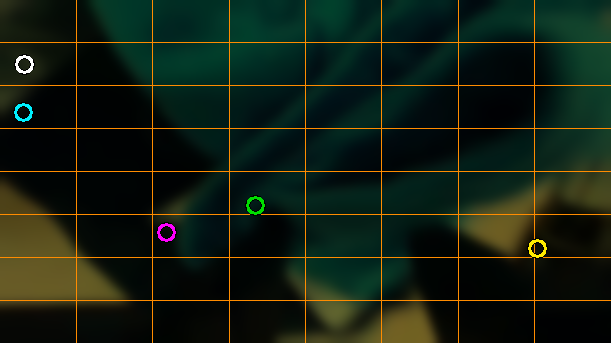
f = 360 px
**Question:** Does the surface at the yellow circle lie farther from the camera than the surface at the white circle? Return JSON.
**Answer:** {"result": true}

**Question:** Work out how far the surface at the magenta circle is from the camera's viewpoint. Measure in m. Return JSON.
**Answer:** {"result_m": 0.128}

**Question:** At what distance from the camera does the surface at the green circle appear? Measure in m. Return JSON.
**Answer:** {"result_m": 0.104}

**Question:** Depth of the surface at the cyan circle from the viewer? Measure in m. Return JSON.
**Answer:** {"result_m": 0.117}

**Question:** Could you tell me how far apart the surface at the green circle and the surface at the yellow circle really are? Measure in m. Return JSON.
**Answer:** {"result_m": 0.305}

